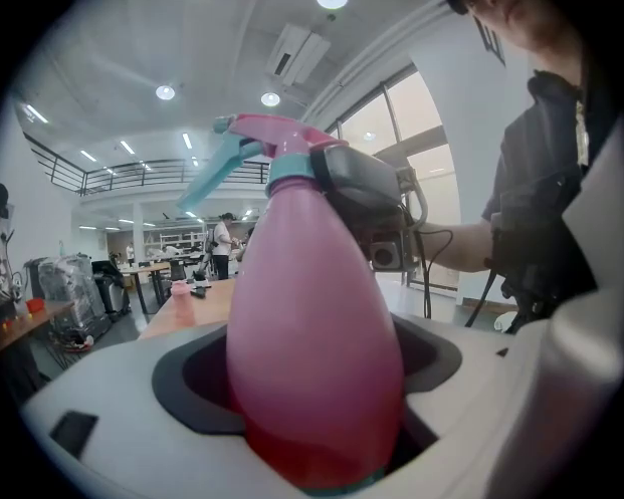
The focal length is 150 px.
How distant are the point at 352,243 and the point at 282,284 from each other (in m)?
0.032

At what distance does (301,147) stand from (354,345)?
0.097 m

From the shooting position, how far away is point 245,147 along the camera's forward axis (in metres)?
0.093

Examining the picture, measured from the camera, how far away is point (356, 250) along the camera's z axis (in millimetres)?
61

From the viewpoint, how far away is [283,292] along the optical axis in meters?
0.050

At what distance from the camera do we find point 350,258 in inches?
2.23

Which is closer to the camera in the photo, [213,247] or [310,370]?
[310,370]

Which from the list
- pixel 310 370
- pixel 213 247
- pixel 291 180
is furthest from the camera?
pixel 213 247

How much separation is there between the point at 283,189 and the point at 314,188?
15mm

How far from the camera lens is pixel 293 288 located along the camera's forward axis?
0.050m

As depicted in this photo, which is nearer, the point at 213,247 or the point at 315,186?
the point at 315,186

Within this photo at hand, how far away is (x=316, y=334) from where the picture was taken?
46 millimetres

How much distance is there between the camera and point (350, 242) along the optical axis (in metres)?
0.061

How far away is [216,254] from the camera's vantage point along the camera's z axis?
88.83 inches

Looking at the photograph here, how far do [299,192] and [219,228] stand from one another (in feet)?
8.476

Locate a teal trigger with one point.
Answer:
(213, 174)

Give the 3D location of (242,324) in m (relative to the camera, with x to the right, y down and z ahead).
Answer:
(-0.026, 0.028, 0.050)

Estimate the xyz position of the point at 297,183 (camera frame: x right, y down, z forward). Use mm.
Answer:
(-7, -32, 69)
